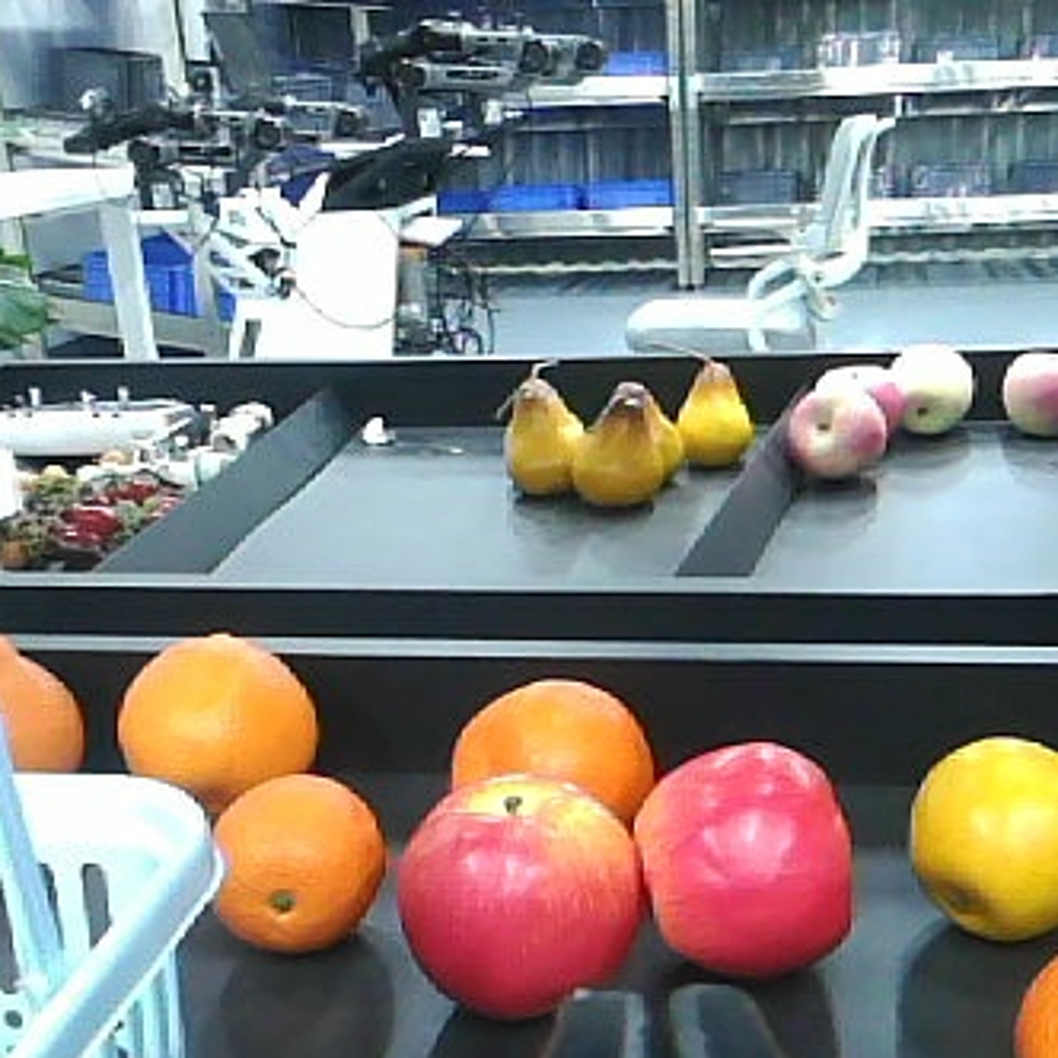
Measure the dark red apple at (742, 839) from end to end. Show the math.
Actual span ≈ 8.9 cm
Edges: (720, 749), (777, 974)
Span in the image = √((777 − 720)² + (974 − 749)²) = 232 px
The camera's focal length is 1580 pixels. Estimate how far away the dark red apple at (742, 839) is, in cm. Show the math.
Depth = focal length × actual span / span in the image = 1580 × 8.9 / 232 = 60.6 cm
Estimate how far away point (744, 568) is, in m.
1.122
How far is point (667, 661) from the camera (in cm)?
79.4
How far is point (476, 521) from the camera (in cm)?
126.6
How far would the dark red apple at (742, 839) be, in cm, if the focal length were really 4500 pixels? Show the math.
Depth = focal length × actual span / span in the image = 4500 × 8.9 / 232 = 172.6 cm
